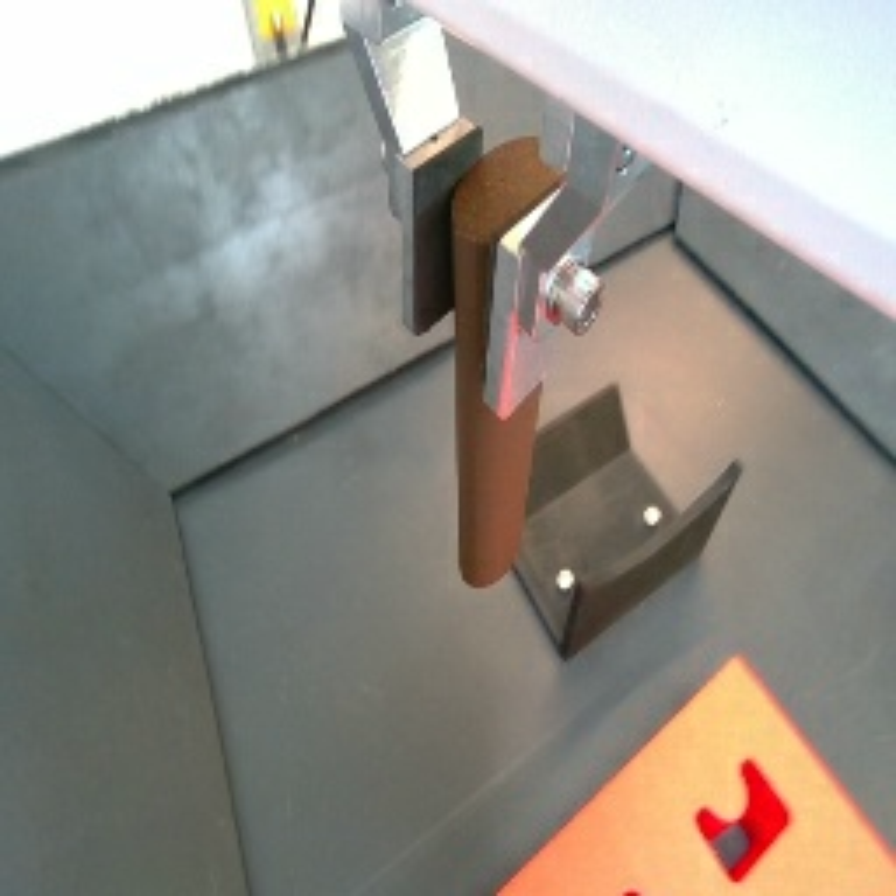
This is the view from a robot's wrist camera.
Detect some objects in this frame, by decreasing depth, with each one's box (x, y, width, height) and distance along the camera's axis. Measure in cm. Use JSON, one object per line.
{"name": "black bracket", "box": [514, 385, 228, 273], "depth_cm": 38.6}
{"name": "orange board", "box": [500, 658, 396, 238], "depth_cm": 26.4}

